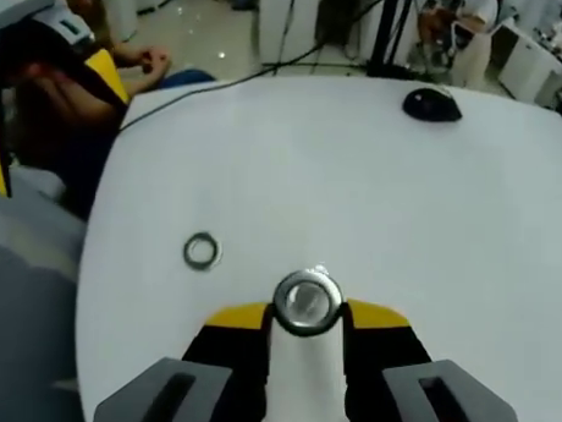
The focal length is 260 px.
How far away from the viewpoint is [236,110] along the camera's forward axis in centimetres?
32.4

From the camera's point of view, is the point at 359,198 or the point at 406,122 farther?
the point at 406,122

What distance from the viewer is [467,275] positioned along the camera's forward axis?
20.7cm

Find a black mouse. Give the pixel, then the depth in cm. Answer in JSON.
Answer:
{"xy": [433, 103], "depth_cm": 30.9}

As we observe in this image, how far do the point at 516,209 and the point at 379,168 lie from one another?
21.6 centimetres

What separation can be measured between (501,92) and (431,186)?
2.740 meters

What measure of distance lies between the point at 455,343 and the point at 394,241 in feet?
0.392

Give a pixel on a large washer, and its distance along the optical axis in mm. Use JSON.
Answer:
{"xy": [306, 301], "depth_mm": 134}

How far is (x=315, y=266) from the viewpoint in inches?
8.66

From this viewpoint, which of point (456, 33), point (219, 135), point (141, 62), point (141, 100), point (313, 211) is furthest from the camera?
point (456, 33)

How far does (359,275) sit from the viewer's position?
0.214 meters

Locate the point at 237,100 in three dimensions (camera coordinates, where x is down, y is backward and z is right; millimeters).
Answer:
(-152, -336, -62)

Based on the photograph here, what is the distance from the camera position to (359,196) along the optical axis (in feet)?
0.843

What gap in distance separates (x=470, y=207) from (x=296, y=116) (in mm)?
249

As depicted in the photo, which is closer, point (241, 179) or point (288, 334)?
point (288, 334)

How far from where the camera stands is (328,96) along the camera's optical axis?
345mm

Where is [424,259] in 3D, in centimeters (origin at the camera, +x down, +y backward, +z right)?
(5.0, -21.9, 13.7)

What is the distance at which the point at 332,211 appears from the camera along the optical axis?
248 millimetres

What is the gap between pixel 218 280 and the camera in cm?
21.3
